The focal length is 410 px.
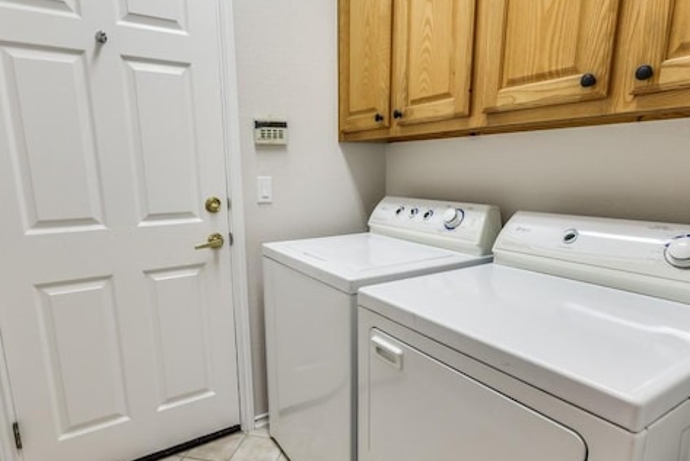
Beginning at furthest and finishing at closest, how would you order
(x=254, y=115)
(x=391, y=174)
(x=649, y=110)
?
1. (x=391, y=174)
2. (x=254, y=115)
3. (x=649, y=110)

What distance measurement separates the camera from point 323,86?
1.99m

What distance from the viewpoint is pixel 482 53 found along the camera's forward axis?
1325 mm

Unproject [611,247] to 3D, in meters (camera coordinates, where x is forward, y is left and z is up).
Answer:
(1.16, -0.74, -0.05)

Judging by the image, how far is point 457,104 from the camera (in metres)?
1.41

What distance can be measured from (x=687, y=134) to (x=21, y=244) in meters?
2.14

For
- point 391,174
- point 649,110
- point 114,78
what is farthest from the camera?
point 391,174

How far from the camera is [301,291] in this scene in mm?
1497

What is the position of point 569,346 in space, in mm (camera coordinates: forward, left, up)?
(747, -411, -214)

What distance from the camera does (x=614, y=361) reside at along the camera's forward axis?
0.69 meters

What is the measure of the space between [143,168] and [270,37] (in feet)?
2.60

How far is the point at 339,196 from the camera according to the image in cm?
210

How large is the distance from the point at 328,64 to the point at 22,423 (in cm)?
196

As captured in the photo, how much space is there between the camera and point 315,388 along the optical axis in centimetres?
145

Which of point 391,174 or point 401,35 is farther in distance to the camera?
point 391,174

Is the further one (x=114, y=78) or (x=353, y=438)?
(x=114, y=78)

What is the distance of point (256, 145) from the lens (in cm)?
186

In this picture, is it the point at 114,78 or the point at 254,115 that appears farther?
the point at 254,115

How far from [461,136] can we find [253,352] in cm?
139

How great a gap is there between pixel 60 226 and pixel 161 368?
71cm

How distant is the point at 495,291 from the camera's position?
3.67 ft

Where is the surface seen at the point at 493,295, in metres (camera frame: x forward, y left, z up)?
(1.08, -0.39, -0.17)

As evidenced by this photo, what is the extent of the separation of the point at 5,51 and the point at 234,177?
851 mm
